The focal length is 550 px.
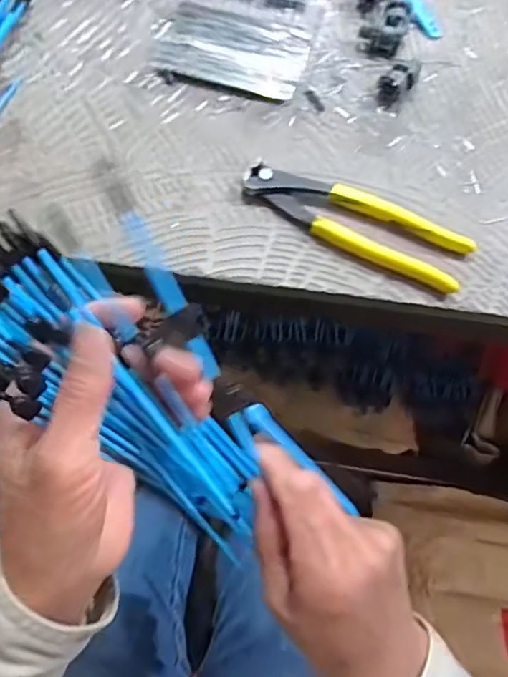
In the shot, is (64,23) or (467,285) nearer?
(467,285)

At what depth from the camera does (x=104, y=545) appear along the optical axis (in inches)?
9.68

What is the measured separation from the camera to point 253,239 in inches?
15.45

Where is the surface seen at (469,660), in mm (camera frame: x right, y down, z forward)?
(312, 467, 815)

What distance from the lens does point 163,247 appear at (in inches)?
15.04

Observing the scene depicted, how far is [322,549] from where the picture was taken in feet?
0.77

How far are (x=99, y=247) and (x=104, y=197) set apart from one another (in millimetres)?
46

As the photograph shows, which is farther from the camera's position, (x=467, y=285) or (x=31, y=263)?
(x=467, y=285)

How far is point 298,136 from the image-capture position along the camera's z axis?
1.418 feet

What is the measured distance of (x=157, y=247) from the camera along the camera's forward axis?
382 millimetres

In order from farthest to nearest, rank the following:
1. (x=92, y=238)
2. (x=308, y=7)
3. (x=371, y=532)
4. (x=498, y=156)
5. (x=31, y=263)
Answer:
(x=308, y=7)
(x=498, y=156)
(x=92, y=238)
(x=371, y=532)
(x=31, y=263)

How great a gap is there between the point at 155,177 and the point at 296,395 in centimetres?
58.8

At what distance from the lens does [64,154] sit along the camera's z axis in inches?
16.28

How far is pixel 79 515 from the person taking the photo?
0.22 m

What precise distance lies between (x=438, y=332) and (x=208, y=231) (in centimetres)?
57.4

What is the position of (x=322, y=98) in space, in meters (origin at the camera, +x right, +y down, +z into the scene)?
(0.056, -0.195, 0.446)

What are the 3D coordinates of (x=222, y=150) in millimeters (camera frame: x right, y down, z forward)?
(-25, -146, 422)

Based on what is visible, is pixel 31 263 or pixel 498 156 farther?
pixel 498 156

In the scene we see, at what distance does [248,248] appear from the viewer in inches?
15.31

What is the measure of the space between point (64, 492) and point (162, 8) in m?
0.44

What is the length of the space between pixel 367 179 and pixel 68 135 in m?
0.23

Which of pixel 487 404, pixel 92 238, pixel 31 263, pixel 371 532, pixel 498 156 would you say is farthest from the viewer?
pixel 487 404

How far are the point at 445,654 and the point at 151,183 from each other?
1.141 feet
